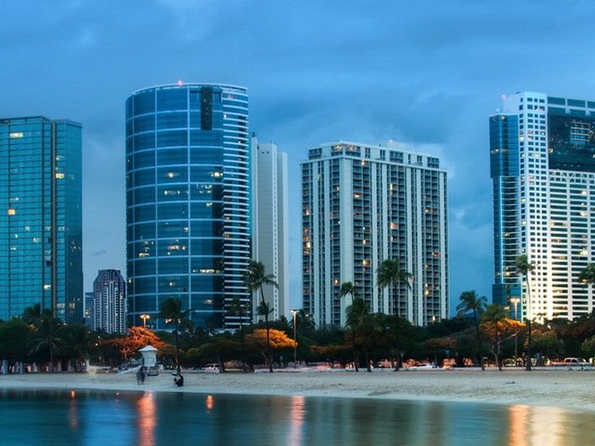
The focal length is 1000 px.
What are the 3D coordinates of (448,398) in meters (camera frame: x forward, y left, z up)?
(56.32, -8.37, -9.89)

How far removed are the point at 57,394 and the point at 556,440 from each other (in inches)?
1960

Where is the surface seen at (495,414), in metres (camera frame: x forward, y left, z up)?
(43.70, -8.51, -8.35)

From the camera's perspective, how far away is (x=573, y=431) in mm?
32929

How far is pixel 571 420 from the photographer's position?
126 ft

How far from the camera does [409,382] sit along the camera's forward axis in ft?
220

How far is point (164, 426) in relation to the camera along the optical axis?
39669mm

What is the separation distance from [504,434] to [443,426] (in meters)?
4.60

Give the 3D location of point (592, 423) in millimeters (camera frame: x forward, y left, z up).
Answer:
(36034, -10364, -7166)

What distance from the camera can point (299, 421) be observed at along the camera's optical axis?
4057 centimetres

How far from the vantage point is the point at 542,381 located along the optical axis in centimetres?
6024

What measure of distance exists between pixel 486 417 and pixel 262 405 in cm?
1563

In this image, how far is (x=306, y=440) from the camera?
31898 mm

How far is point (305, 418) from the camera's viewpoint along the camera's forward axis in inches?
1679

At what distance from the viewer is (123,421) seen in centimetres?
4233
